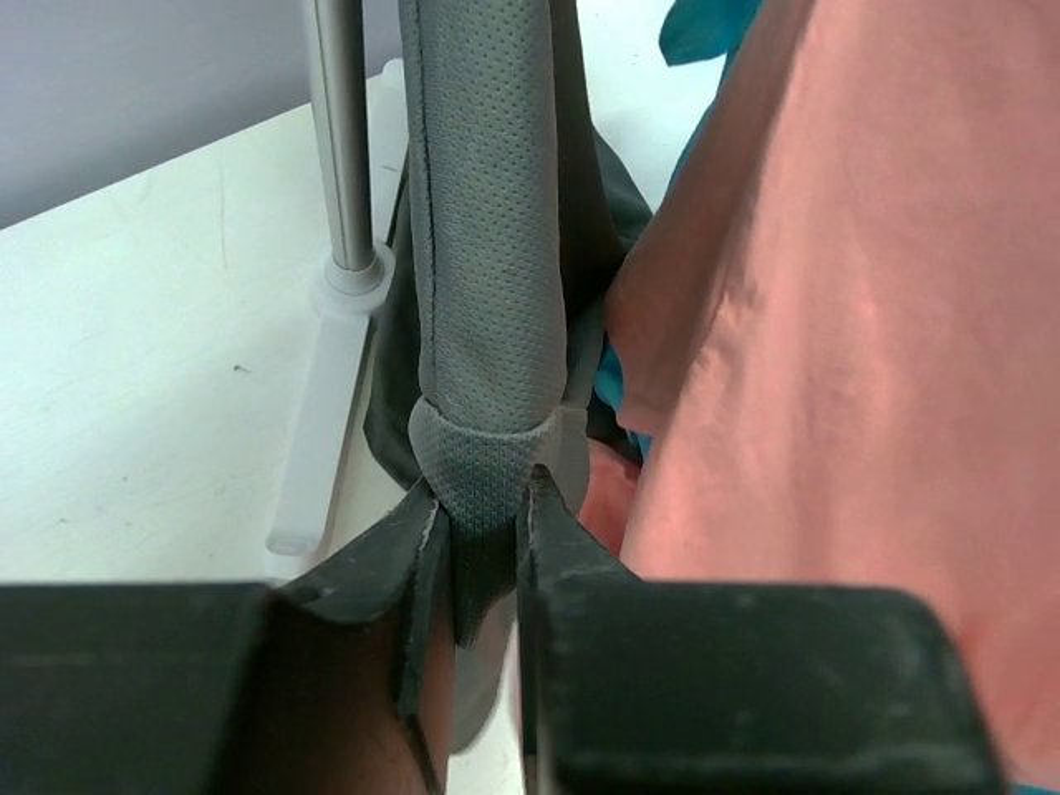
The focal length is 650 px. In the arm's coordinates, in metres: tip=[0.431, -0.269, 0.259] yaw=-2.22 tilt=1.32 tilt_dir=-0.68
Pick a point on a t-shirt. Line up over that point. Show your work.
T-shirt: pixel (828, 332)
Spot straight below the gripper: (494, 476)
Error right in the picture: about 0.121 m
Error up in the picture: about 0.072 m
Picture right, in the arm's axes = (cos(yaw), sin(yaw)) = (cos(-2.22), sin(-2.22)) = (-0.605, -0.797)
Picture up, in the arm's axes = (-sin(yaw), cos(yaw)) = (0.797, -0.605)
Move = error right * picture right + error up * picture up = 0.121 * (-0.605, -0.797) + 0.072 * (0.797, -0.605) = (-0.016, -0.140) m
Target = tip + move = (0.431, -0.269) + (-0.016, -0.140) = (0.415, -0.409) m
Length of the move = sqrt((-0.016)^2 + (-0.140)^2) = 0.141 m
Lined up to begin with (within 0.02 m)? 0.141 >= 0.02, so no
